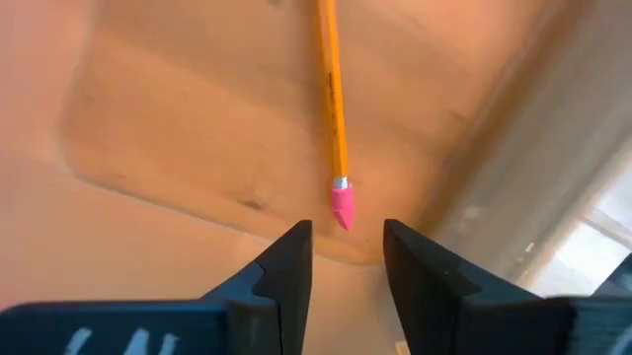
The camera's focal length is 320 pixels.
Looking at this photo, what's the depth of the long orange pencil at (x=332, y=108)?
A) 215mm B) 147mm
B

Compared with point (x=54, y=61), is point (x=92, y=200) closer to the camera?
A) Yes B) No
B

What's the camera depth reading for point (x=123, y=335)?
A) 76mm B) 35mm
B

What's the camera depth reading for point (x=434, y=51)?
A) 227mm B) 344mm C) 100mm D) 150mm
D

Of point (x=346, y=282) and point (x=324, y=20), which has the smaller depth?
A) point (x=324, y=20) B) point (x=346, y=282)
A

